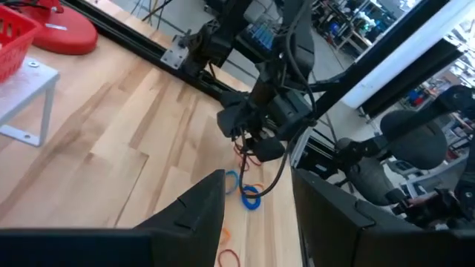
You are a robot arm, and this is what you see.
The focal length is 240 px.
How far apart sideways are the gripper tips and the red basket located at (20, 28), and in what direction (millimetres)?
From here, 226 millimeters to the left.
How far above or below the gripper's pointing line does the red basket sit in the in-hand camera (millimetres)?
Offset is 75 millimeters up.
How far off is the red basket from whoever took this picture (millimetres)?
The depth is 235 millimeters.
